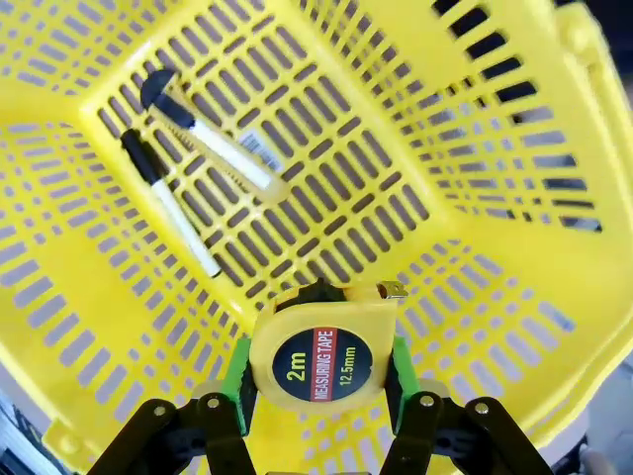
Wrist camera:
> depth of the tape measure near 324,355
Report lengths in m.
Maybe 0.121 m.
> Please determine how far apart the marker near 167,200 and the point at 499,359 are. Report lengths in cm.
approx 24.9 cm
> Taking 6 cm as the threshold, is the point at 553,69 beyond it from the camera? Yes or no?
yes
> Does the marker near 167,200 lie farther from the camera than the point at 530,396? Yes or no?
yes
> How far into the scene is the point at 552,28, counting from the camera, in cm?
Roughly 8.6 cm.
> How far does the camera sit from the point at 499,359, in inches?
I'd estimate 6.3 in.
